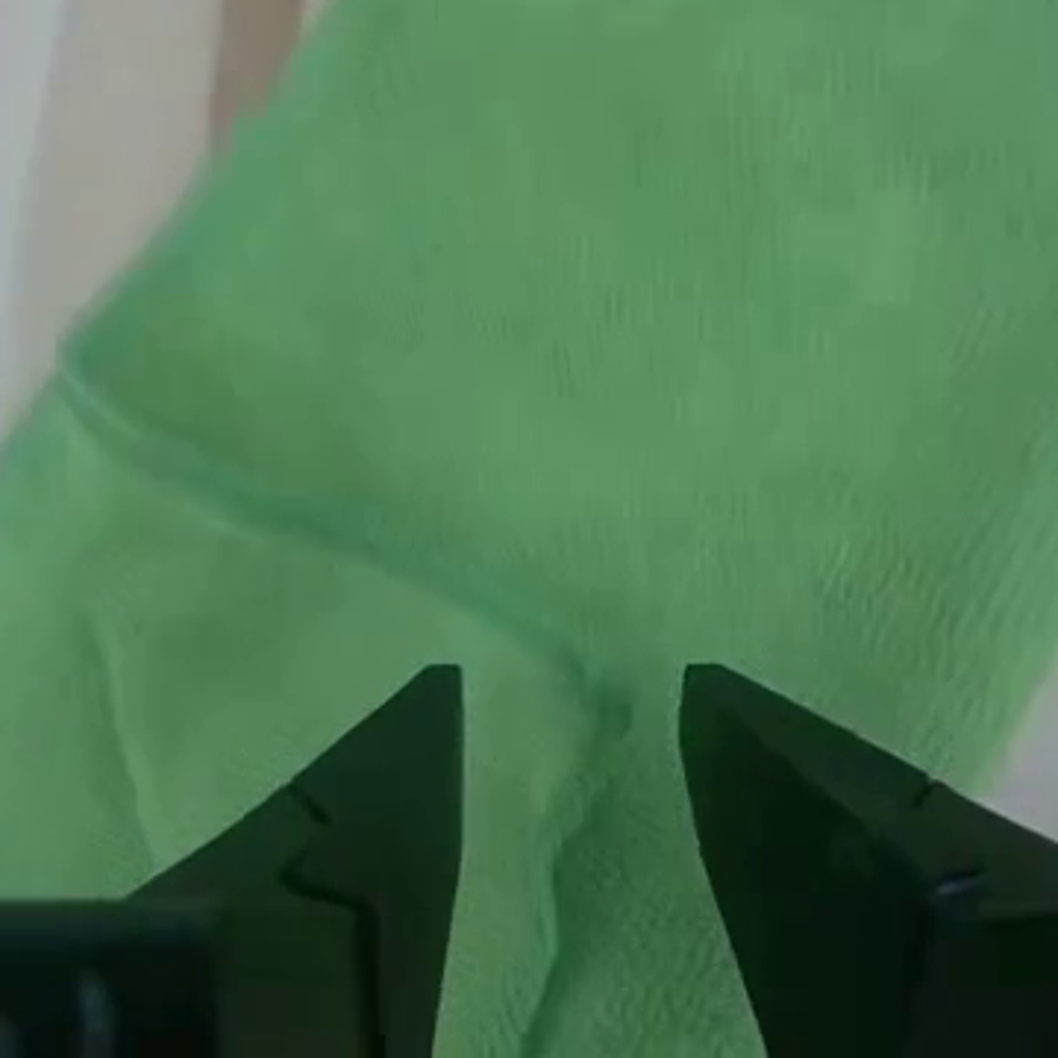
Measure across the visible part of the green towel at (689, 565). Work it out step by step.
Real size ≈ 15.2 cm
Edge pixels: (198, 191), (972, 781)
Apparent size = √((972 − 198)² + (781 − 191)²) = 973 px
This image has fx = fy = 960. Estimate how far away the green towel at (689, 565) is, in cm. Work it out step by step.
Depth = focal length × real size / apparent size = 960 × 15.2 / 973 = 15.0 cm
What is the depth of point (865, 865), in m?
0.07
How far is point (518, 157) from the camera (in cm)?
15.7
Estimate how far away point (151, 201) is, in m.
0.16
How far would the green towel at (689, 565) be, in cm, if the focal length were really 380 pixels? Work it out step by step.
Depth = focal length × real size / apparent size = 380 × 15.2 / 973 = 5.9 cm
